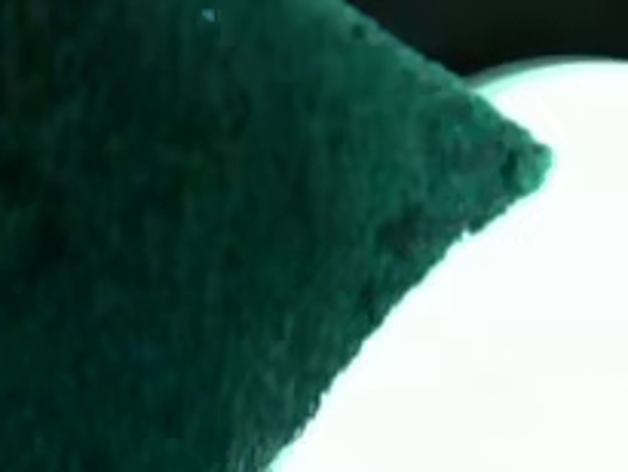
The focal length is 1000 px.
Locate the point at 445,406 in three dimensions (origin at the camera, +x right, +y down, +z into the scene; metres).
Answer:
(0.032, 0.044, 0.270)

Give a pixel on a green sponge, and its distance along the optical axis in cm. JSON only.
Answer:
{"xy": [22, 274], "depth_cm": 7.0}

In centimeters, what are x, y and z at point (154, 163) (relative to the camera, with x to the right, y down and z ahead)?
(-1.2, -0.5, 7.3)

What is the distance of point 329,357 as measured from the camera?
79 mm

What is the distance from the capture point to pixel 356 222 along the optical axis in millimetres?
80

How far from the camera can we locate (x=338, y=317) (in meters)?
0.079

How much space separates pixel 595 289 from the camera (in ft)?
0.956

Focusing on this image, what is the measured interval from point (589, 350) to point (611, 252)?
0.027 metres

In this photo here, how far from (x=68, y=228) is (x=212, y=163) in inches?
0.46

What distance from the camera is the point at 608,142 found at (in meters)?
0.292

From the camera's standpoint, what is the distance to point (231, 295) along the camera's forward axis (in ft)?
0.245

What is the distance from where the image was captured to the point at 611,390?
295 millimetres

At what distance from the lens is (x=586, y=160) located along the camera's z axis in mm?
289

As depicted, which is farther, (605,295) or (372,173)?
(605,295)

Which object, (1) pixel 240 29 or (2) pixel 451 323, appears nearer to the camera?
(1) pixel 240 29
